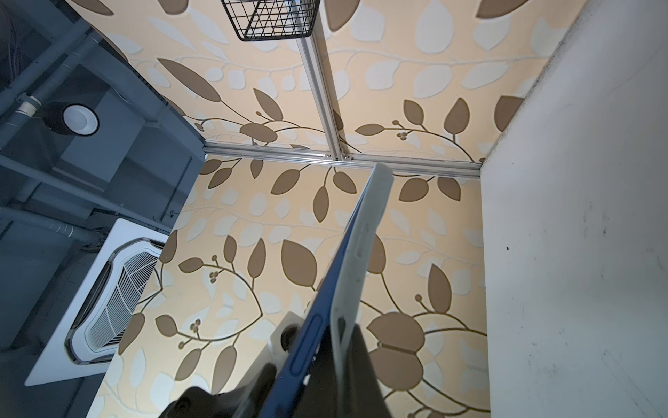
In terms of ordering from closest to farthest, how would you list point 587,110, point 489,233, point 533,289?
point 587,110, point 533,289, point 489,233

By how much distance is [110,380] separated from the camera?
615 mm

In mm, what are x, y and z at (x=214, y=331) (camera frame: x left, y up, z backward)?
(336, -316, -626)

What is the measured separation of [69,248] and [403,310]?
2.031 meters

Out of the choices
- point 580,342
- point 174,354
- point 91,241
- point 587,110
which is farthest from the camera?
point 91,241

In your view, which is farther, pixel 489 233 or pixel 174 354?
pixel 174 354

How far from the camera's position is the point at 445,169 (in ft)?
2.234

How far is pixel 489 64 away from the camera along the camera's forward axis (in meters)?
0.422

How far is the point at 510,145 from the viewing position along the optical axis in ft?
1.531

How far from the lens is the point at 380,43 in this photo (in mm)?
433

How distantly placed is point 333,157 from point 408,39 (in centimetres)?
38.8

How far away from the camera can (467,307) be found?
55.9cm

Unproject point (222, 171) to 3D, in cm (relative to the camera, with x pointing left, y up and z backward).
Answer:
(41.2, 11.0, -82.5)

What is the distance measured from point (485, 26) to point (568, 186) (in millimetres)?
263

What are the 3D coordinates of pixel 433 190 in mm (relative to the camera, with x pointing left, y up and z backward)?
(-275, 40, -684)

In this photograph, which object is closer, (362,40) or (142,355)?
(362,40)

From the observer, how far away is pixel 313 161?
77.6 cm

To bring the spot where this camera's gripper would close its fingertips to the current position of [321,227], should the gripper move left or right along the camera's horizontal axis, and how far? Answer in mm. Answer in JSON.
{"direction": "left", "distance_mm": 54}

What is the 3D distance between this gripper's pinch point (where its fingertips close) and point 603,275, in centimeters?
29.9

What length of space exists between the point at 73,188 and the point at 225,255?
4.615ft

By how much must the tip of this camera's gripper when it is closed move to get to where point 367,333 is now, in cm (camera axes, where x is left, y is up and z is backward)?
(-6.7, -24.3, -47.6)

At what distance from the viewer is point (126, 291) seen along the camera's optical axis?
5.151ft

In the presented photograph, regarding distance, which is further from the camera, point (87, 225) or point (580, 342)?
point (87, 225)

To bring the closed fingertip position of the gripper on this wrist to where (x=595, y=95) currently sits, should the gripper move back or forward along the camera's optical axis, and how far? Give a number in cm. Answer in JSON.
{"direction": "forward", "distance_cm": 17.3}

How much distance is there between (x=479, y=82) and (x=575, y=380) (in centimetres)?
44.8

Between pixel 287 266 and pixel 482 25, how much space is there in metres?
0.640

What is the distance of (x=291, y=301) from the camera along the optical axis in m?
0.626
